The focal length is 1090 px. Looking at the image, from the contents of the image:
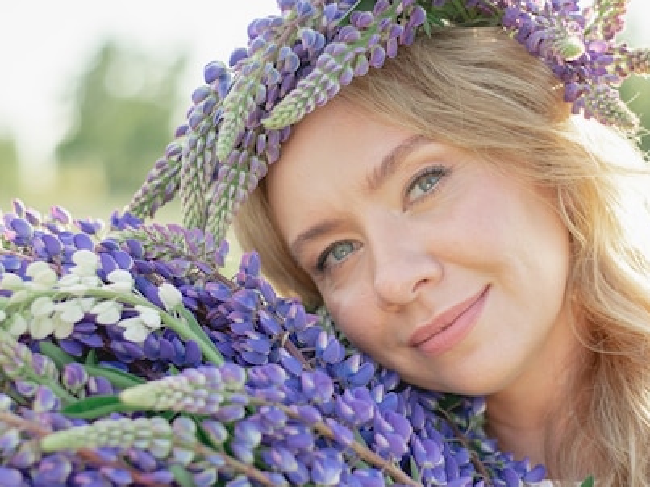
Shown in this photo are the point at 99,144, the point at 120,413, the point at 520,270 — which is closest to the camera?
the point at 120,413

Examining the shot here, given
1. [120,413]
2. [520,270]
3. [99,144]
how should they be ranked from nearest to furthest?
[120,413] → [520,270] → [99,144]

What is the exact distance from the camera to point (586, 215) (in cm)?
249

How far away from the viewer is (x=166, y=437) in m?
1.39

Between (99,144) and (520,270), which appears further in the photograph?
(99,144)

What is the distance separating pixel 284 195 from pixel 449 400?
0.57 meters

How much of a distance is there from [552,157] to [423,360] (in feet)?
1.77

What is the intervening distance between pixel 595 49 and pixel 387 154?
0.49 m

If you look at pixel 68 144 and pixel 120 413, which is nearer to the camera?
pixel 120 413

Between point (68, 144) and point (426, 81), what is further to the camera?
point (68, 144)

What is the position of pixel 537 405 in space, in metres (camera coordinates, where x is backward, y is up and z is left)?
(-2.55, -0.37, -0.49)

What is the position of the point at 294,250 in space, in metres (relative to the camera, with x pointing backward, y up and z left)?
(-2.46, -0.02, 0.07)

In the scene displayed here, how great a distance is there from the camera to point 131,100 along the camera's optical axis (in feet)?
124

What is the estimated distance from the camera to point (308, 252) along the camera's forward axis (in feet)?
7.97

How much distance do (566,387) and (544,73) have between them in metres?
0.72

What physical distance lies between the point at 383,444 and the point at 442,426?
605 millimetres

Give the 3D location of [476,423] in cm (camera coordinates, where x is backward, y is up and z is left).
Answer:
(-235, -38, -32)

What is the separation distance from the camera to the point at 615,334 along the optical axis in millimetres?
2527

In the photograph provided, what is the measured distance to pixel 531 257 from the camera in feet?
7.54

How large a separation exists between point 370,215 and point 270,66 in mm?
368

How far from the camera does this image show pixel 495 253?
2.24 metres

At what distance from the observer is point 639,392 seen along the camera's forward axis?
243 cm

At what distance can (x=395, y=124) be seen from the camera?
228 cm
